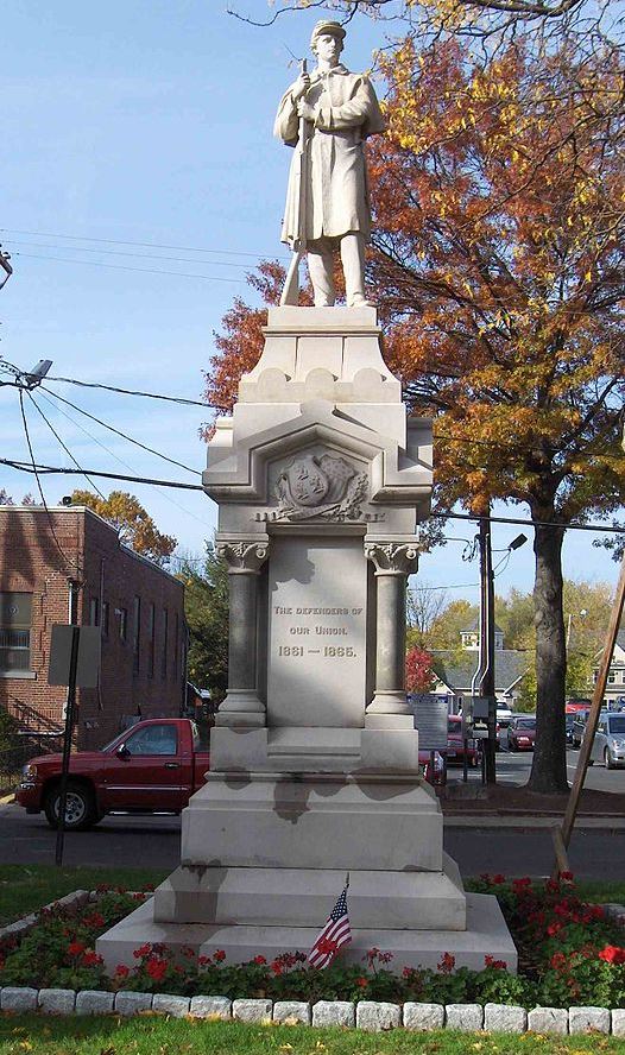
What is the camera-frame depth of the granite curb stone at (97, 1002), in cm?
731.2
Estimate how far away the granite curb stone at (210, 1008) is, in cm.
717.6
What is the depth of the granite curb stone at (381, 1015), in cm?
710.9
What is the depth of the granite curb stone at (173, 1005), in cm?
721.1
